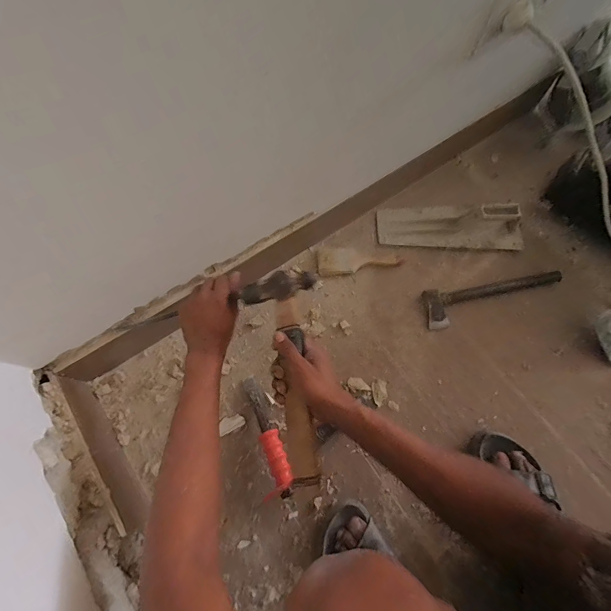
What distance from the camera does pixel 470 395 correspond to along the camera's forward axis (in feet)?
1.953

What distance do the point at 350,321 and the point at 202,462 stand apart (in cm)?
36.8

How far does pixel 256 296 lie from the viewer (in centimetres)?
48.1

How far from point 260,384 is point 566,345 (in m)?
0.570

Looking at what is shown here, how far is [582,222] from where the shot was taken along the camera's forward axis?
657mm

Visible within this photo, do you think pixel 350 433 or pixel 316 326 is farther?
pixel 316 326

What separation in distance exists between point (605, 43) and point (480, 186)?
0.323 metres

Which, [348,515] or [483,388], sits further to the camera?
[483,388]

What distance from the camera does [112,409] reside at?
0.576m

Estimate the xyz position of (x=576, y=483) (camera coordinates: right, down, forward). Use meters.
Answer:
(0.445, 0.293, 0.542)

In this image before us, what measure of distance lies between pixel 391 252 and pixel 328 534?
0.512m

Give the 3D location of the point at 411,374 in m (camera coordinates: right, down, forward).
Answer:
(0.195, 0.128, 0.608)

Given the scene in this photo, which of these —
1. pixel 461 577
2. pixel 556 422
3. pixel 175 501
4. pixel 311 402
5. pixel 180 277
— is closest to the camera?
pixel 175 501

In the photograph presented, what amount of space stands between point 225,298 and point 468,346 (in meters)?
0.460

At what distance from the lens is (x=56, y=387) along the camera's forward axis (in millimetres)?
500

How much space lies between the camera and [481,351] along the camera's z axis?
0.626 m

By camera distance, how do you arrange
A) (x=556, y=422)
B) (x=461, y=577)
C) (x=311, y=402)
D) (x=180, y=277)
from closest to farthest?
(x=311, y=402) < (x=461, y=577) < (x=556, y=422) < (x=180, y=277)

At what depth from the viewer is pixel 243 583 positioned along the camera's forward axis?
49.4 centimetres

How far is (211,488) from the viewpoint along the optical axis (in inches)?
13.99

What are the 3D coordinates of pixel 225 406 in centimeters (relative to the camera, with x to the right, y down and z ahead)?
(-14.1, 17.7, 58.0)

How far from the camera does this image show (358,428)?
0.415 m

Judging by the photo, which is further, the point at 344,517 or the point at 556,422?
the point at 556,422

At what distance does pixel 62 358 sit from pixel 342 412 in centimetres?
42.9
